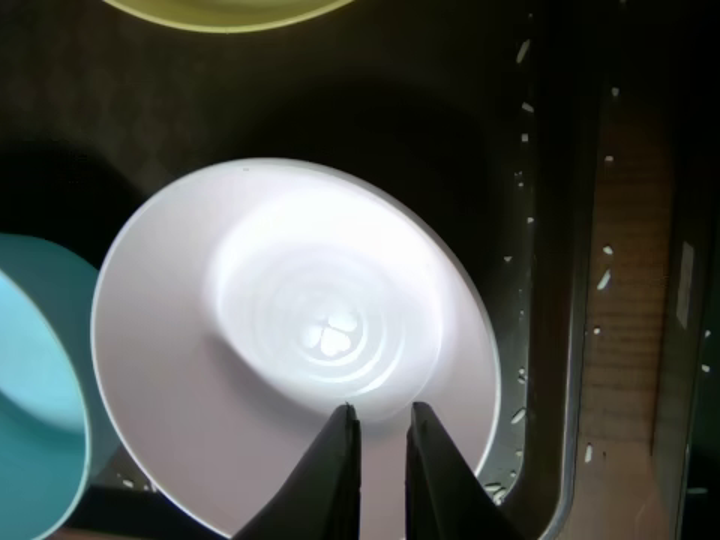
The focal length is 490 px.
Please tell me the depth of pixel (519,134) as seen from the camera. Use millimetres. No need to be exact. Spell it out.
one hundred fifty millimetres
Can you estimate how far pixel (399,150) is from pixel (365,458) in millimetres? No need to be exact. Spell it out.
one hundred eight millimetres
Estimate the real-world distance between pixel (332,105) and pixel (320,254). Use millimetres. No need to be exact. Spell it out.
fifty millimetres
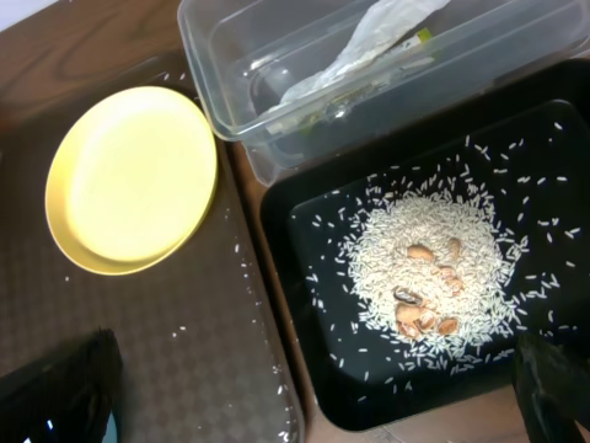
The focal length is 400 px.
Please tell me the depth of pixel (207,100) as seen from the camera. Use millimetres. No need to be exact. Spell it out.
two hundred seventy-three millimetres
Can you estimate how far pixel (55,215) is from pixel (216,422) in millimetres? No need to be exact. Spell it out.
two hundred forty-nine millimetres
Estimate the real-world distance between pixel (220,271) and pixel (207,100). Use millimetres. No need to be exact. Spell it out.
one hundred forty-eight millimetres
